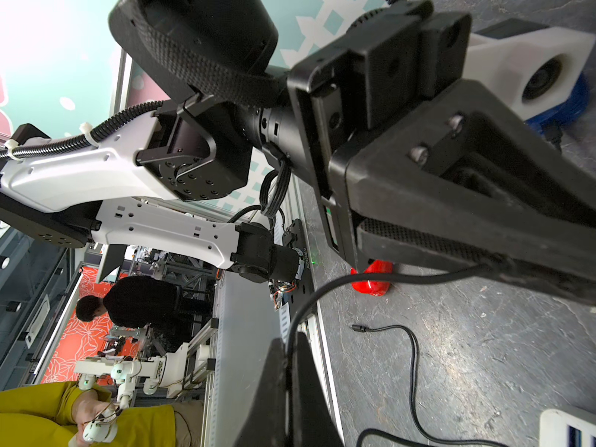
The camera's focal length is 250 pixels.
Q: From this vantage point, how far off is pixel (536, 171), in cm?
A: Around 8.1 cm.
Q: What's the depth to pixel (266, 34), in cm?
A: Around 12.5 cm.
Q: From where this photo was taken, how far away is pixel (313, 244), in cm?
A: Around 49.6 cm.
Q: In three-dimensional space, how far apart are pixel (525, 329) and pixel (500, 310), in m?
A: Around 0.019 m.
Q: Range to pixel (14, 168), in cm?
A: Around 21.4 cm.
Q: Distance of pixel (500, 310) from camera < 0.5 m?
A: Yep.
